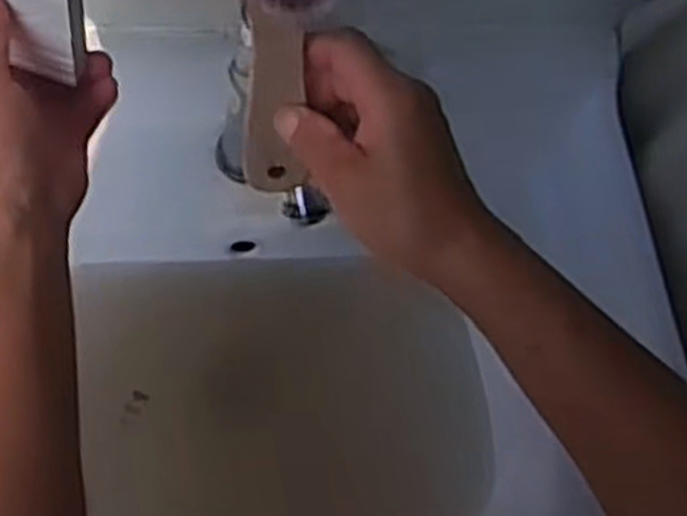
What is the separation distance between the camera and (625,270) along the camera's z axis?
79.1 cm

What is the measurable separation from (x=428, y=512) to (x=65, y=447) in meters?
0.473

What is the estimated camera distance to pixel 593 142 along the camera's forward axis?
811 millimetres

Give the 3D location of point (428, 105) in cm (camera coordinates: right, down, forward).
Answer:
(3.6, -6.8, 44.4)

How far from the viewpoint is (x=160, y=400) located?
0.860 meters

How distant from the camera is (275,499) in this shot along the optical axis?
867 millimetres

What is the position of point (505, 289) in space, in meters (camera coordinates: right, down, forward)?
(0.067, 0.014, 0.431)

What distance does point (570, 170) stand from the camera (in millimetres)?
811

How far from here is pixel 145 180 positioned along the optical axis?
790mm

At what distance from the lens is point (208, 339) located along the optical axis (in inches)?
34.12

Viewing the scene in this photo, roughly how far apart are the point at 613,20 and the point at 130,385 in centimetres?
49.8

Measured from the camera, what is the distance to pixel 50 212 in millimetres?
436

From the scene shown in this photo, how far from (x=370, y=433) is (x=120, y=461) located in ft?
0.737

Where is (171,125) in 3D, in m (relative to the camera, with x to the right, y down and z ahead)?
(-0.142, -0.108, 0.774)

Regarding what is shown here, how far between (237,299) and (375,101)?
46.3 cm

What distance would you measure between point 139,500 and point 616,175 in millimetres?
490

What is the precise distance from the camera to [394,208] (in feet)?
1.419
